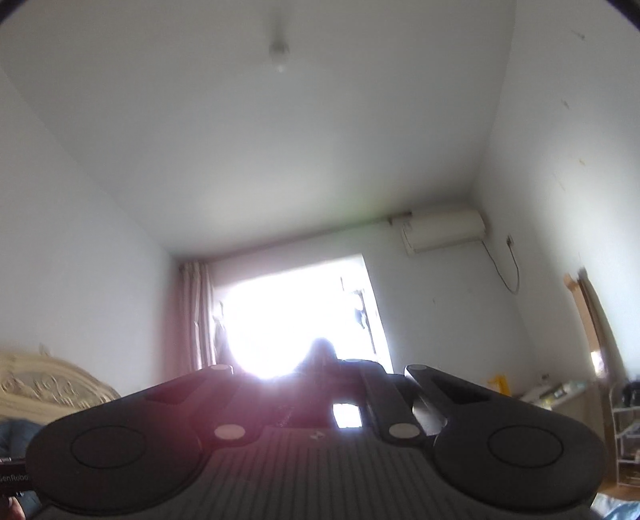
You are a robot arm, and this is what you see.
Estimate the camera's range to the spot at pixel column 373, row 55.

The depth is 1334 millimetres.

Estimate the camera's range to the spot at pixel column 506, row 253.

The depth is 2131 millimetres.

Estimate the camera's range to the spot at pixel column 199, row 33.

The depth is 1046 millimetres.

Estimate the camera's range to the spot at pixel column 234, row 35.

The depth is 1108 millimetres.

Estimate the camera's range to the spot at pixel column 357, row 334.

The depth is 2893 millimetres.

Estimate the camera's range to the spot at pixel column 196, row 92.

The depth is 1362 millimetres.

